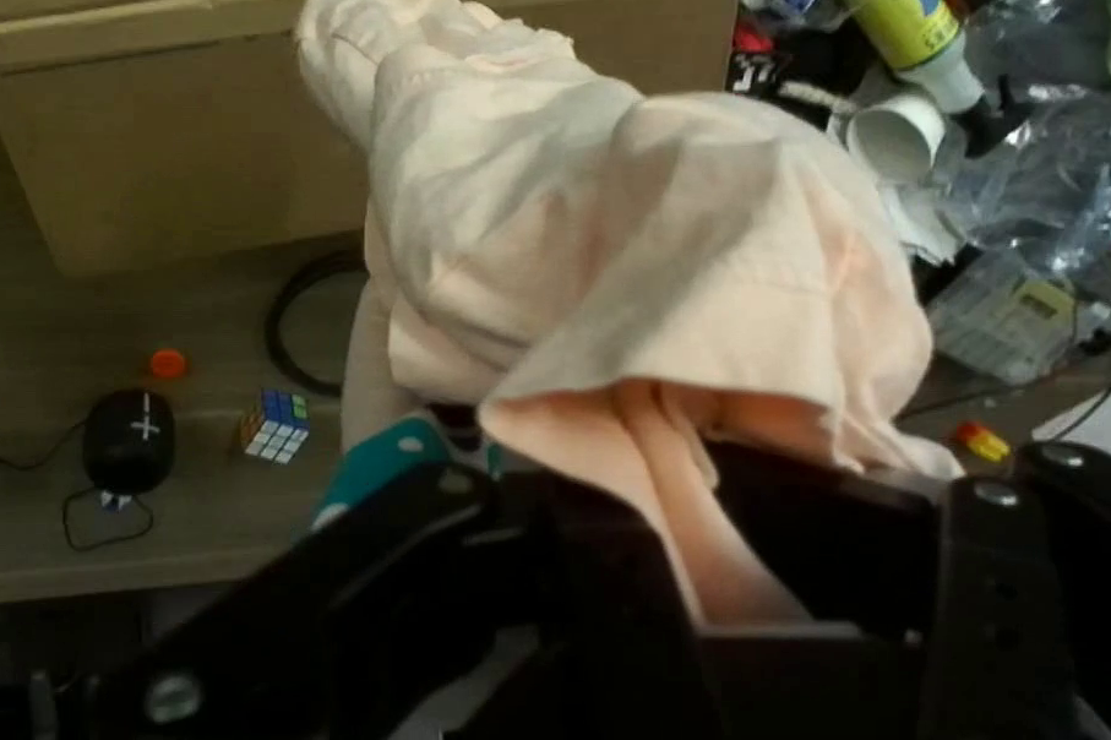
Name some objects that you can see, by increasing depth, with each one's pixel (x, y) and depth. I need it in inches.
1. white paper cup: [900, 137]; 36.0 in
2. black computer mouse: [130, 442]; 37.3 in
3. orange bottle cap: [167, 364]; 39.3 in
4. rubik's cube: [274, 430]; 40.7 in

